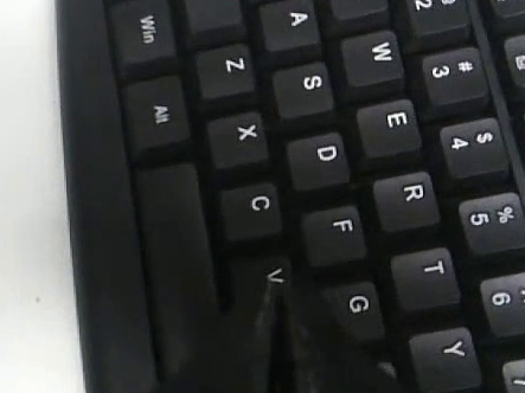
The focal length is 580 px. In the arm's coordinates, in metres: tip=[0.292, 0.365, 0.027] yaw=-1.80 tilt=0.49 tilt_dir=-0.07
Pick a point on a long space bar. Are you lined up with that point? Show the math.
Long space bar: at (173, 227)
Where the gripper would land: (283, 338)
Error right in the image: about -0.029 m
Error up in the image: about 0.026 m
Image right, in the arm's axes = (cos(yaw), sin(yaw)) = (cos(-1.80), sin(-1.80)) = (-0.227, -0.974)
Image up, in the arm's axes = (-sin(yaw), cos(yaw)) = (0.974, -0.227)
Move = error right * image right + error up * image up = -0.029 * (-0.227, -0.974) + 0.026 * (0.974, -0.227) = (0.032, 0.022) m
Target = tip + move = (0.292, 0.365) + (0.032, 0.022) = (0.324, 0.387) m
Distance to move = sqrt(0.032^2 + 0.022^2) = 0.039 m
Lined up (within 0.02 m)? 0.039 >= 0.02, so no
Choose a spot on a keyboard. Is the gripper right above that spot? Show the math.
Keyboard: at (376, 110)
Where the gripper would land: (283, 338)
Error right in the image: about 0.023 m
Error up in the image: about 0.057 m
Image right, in the arm's axes = (cos(yaw), sin(yaw)) = (cos(-1.80), sin(-1.80)) = (-0.227, -0.974)
Image up, in the arm's axes = (-sin(yaw), cos(yaw)) = (0.974, -0.227)
Move = error right * image right + error up * image up = 0.023 * (-0.227, -0.974) + 0.057 * (0.974, -0.227) = (0.050, -0.035) m
Target = tip + move = (0.292, 0.365) + (0.050, -0.035) = (0.342, 0.330) m
Distance to move = sqrt(0.050^2 + (-0.035)^2) = 0.061 m
Lined up (within 0.02 m)? 0.061 >= 0.02, so no
